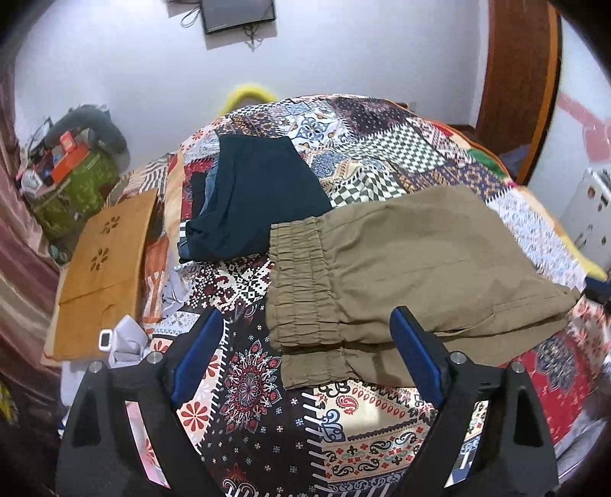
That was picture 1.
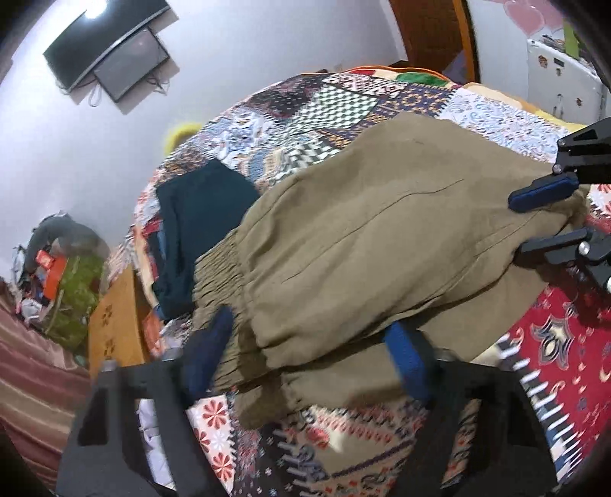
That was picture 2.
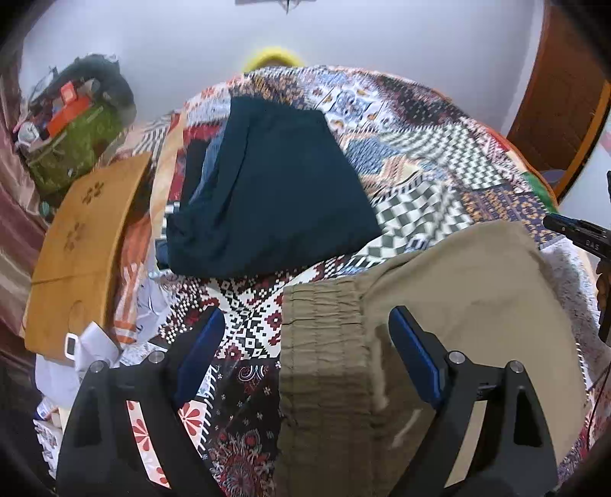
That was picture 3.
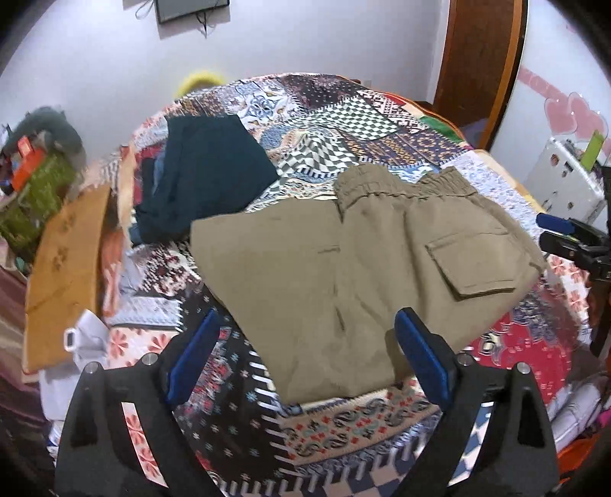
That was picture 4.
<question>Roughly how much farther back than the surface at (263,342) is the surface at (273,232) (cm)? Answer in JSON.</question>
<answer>{"answer_cm": 5.7}</answer>
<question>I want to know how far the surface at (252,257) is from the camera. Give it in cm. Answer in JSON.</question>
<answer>{"answer_cm": 18.0}</answer>
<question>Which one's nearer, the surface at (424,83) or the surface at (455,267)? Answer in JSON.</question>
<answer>{"answer": "surface at (455,267)"}</answer>
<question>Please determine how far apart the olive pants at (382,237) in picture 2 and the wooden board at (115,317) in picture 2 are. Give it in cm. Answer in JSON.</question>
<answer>{"answer_cm": 71.7}</answer>
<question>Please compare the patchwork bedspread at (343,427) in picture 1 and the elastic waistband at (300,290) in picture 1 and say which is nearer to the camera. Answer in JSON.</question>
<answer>{"answer": "patchwork bedspread"}</answer>
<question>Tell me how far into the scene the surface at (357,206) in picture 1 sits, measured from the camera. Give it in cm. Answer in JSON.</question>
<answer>{"answer_cm": 25.7}</answer>
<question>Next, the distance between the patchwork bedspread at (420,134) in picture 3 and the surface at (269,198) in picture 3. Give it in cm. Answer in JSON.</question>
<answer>{"answer_cm": 39.0}</answer>
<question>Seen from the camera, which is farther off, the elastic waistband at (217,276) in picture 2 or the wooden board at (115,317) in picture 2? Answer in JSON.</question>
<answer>{"answer": "wooden board"}</answer>
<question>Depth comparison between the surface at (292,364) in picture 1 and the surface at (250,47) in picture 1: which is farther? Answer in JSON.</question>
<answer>{"answer": "surface at (250,47) in picture 1"}</answer>
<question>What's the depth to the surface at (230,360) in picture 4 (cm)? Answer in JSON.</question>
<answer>{"answer_cm": 16.1}</answer>
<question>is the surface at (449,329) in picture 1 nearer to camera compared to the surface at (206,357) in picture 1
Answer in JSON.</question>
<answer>{"answer": false}</answer>
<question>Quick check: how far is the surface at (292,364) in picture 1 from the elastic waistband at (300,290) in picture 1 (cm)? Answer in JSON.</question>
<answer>{"answer_cm": 6.1}</answer>
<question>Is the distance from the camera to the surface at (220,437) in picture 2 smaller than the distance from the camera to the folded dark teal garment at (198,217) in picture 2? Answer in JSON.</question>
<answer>{"answer": true}</answer>
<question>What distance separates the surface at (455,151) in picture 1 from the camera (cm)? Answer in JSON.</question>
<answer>{"answer_cm": 48.1}</answer>
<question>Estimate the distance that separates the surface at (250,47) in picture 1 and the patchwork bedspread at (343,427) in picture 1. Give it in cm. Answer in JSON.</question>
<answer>{"answer_cm": 157.1}</answer>
